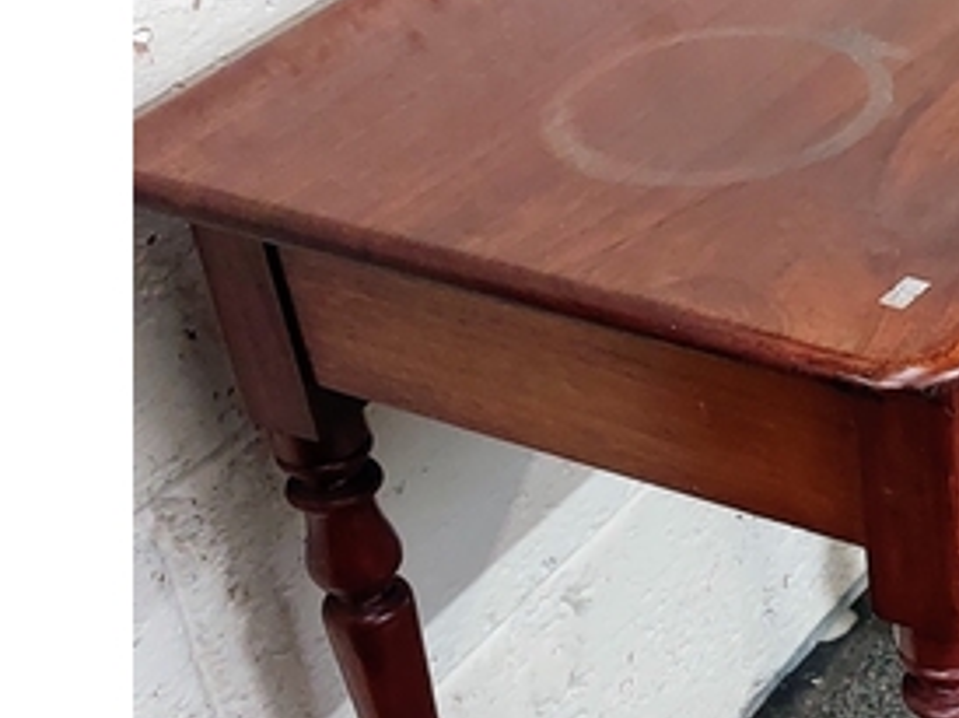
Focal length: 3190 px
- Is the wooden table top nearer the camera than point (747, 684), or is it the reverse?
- the wooden table top
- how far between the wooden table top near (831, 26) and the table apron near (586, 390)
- 26 cm
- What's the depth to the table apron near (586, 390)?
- 160 cm
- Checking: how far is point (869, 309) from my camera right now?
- 148 cm
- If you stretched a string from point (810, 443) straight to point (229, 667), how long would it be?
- 49 cm
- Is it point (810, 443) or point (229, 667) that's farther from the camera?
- point (229, 667)
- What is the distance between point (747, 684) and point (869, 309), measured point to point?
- 97 cm
